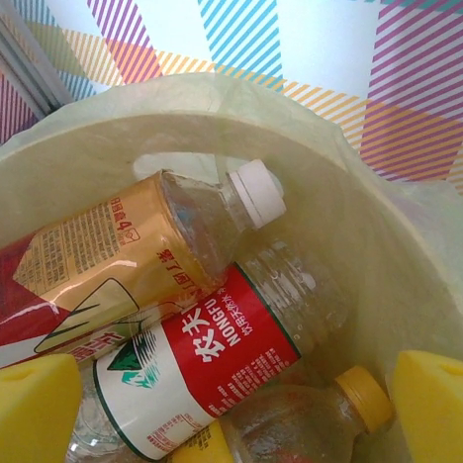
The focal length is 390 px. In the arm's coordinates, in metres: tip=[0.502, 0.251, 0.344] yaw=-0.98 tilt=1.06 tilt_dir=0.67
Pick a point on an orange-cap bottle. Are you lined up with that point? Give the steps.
Orange-cap bottle: at (313, 418)
Going straight down, the gripper lands at: (268, 430)
Gap right in the picture ≈ 0.021 m
Gap up in the picture ≈ 0.004 m
Picture right, in the arm's axes = (cos(yaw), sin(yaw)) = (cos(-0.98), sin(-0.98)) = (0.557, -0.830)
Picture up, in the arm's axes = (-sin(yaw), cos(yaw)) = (0.830, 0.557)
Move = gap right * picture right + gap up * picture up = 0.021 * (0.557, -0.830) + 0.004 * (0.830, 0.557) = (0.015, -0.015) m
New position = tip + move = (0.502, 0.251) + (0.015, -0.015) = (0.517, 0.236) m
Distance to move = sqrt(0.015^2 + (-0.015)^2) = 0.021 m
Lined up (within 0.02 m)? 0.021 >= 0.02, so no
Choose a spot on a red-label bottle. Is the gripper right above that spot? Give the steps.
Red-label bottle: at (215, 353)
Going straight down, the gripper lands at: (268, 430)
Gap right in the picture ≈ -0.022 m
Gap up in the picture ≈ 0.030 m
Picture right, in the arm's axes = (cos(yaw), sin(yaw)) = (cos(-0.98), sin(-0.98)) = (0.557, -0.830)
Picture up, in the arm's axes = (-sin(yaw), cos(yaw)) = (0.830, 0.557)
Move = gap right * picture right + gap up * picture up = -0.022 * (0.557, -0.830) + 0.030 * (0.830, 0.557) = (0.013, 0.035) m
New position = tip + move = (0.502, 0.251) + (0.013, 0.035) = (0.515, 0.286) m
Distance to move = sqrt(0.013^2 + 0.035^2) = 0.037 m
Lined up (within 0.02 m)? 0.037 >= 0.02, so no
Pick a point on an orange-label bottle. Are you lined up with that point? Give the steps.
Orange-label bottle: at (125, 255)
Going straight down, the gripper lands at: (268, 430)
Gap right in the picture ≈ -0.051 m
Gap up in the picture ≈ 0.060 m
Picture right, in the arm's axes = (cos(yaw), sin(yaw)) = (cos(-0.98), sin(-0.98)) = (0.557, -0.830)
Picture up, in the arm's axes = (-sin(yaw), cos(yaw)) = (0.830, 0.557)
Move = gap right * picture right + gap up * picture up = -0.051 * (0.557, -0.830) + 0.060 * (0.830, 0.557) = (0.021, 0.076) m
New position = tip + move = (0.502, 0.251) + (0.021, 0.076) = (0.523, 0.327) m
Distance to move = sqrt(0.021^2 + 0.076^2) = 0.079 m
Lined up (within 0.02 m)? 0.079 >= 0.02, so no
